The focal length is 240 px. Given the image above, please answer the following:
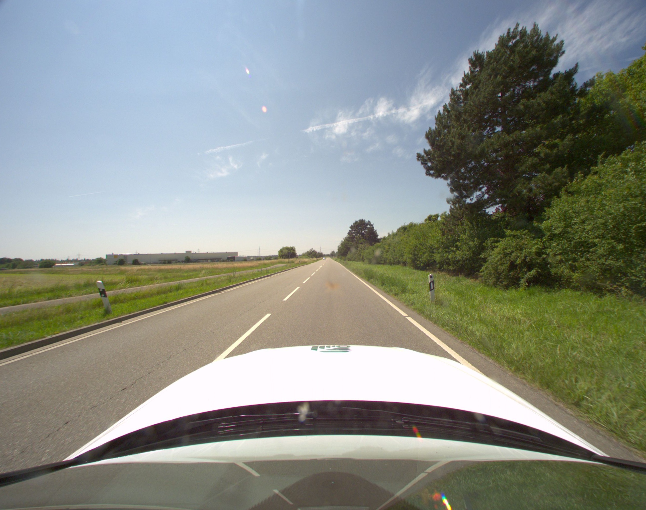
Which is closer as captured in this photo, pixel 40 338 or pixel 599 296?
pixel 40 338

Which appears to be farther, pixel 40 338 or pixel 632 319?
pixel 40 338

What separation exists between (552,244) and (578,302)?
10.3 feet

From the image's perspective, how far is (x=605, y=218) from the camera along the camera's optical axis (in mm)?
5841

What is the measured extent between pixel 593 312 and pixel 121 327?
1099cm

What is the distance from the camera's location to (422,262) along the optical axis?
59.4 feet

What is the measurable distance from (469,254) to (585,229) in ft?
15.0

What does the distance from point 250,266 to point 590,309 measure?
138 ft

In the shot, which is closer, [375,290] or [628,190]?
[628,190]

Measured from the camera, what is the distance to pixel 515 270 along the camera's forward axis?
343 inches

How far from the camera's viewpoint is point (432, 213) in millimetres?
28800

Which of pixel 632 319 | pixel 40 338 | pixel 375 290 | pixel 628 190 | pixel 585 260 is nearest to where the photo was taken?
pixel 632 319

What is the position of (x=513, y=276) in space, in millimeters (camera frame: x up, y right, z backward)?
(-801, 6700, -8706)

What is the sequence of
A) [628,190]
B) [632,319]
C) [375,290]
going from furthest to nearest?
[375,290], [628,190], [632,319]

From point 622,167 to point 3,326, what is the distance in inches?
698

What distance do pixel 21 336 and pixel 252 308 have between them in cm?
472

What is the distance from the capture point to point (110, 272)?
44.1 metres

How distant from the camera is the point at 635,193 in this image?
18.9 feet

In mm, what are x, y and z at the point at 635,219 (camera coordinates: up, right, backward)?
(805, 7397, -5807)

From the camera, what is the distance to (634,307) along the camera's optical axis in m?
5.13

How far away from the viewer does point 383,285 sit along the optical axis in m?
10.4

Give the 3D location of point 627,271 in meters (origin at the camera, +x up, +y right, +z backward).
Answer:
(-0.42, 7.12, -5.74)

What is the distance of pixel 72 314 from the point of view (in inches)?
287
